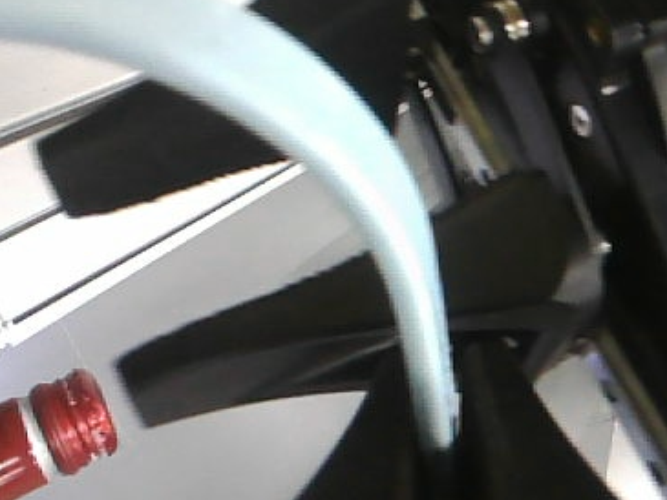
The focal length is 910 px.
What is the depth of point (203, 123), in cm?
16.3
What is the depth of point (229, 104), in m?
0.085
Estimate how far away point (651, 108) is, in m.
0.160
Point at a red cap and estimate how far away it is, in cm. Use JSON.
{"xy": [68, 406], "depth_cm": 27.4}
